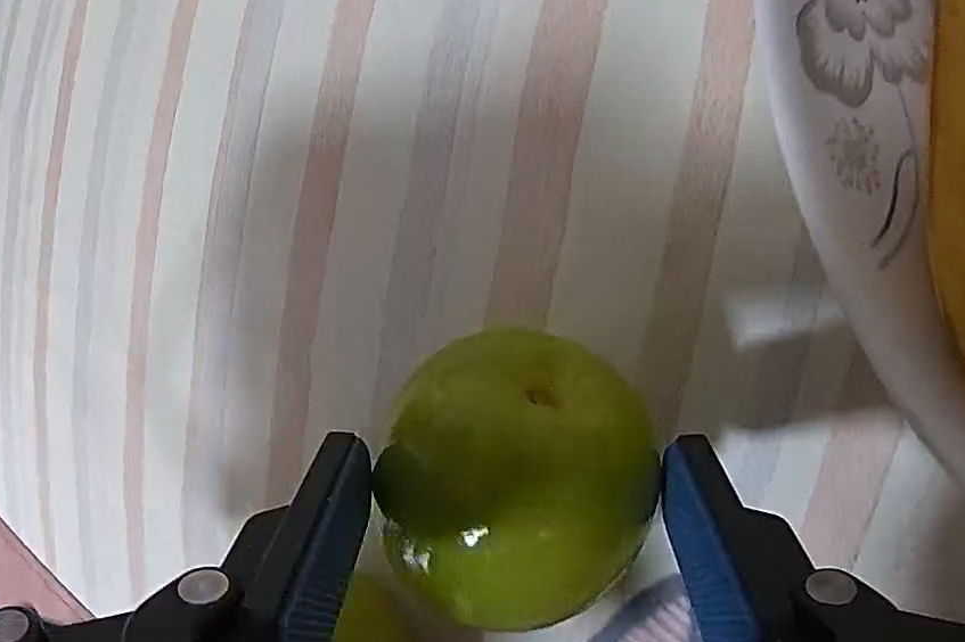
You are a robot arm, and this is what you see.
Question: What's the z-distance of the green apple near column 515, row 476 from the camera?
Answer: 11.3 centimeters

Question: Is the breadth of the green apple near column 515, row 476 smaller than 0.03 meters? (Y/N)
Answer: N

